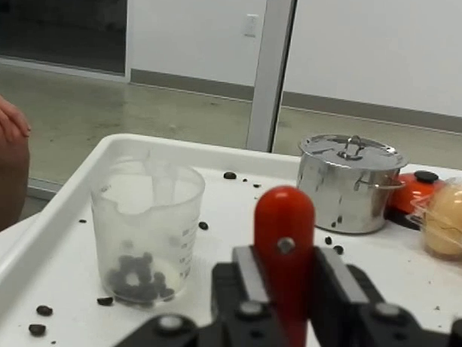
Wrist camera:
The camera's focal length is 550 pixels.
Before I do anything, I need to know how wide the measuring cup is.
I'd put it at 7.0 cm.

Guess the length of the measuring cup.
Around 11.2 cm, longest side.

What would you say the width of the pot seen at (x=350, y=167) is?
Around 9.2 cm across.

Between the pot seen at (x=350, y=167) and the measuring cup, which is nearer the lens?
Closer: the measuring cup

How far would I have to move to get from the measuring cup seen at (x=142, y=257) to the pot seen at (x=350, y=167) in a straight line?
Around 21.6 cm, point to point.

